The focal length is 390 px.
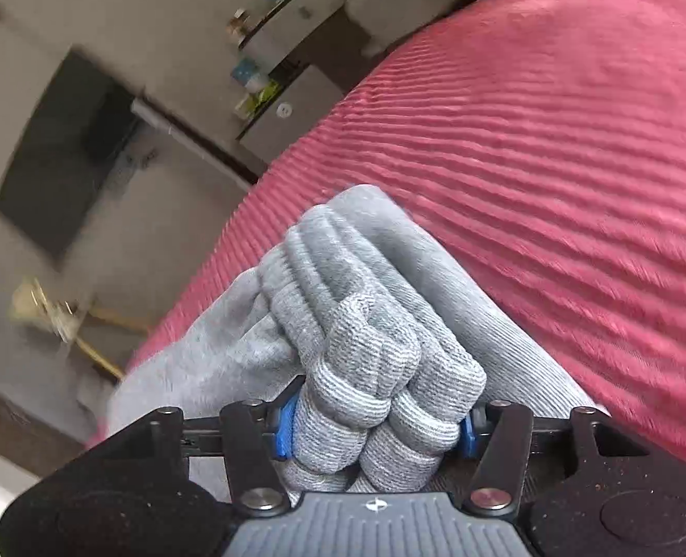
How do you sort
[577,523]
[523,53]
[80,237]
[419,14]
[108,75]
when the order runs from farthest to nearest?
[80,237], [108,75], [419,14], [523,53], [577,523]

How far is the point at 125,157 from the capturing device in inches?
64.61

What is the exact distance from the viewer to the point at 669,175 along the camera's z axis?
11.9cm

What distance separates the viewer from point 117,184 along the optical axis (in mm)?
1687

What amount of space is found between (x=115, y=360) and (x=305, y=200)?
2096 mm

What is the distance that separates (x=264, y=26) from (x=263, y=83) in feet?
1.140

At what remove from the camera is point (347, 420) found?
102 mm

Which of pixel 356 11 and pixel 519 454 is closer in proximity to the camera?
pixel 519 454

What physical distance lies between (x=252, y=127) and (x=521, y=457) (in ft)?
4.925

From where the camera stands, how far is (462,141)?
0.252 meters

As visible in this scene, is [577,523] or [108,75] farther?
[108,75]

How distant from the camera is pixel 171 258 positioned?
6.281 ft

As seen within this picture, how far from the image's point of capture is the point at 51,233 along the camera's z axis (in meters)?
1.580

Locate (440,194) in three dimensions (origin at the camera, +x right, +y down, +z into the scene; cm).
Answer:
(6.2, -5.5, 24.0)

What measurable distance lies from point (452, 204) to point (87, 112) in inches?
74.61

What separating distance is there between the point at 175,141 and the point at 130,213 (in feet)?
1.434

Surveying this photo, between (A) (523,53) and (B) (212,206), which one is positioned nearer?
(A) (523,53)

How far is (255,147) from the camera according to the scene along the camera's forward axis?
4.667ft

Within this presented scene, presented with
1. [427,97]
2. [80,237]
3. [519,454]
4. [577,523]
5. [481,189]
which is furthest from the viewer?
[80,237]

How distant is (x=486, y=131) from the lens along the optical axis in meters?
0.238

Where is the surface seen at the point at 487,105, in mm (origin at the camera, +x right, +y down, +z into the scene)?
(105, -131, 255)

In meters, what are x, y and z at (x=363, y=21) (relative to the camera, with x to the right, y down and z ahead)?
(0.050, -0.911, 1.153)

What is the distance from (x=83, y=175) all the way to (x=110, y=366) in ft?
3.086
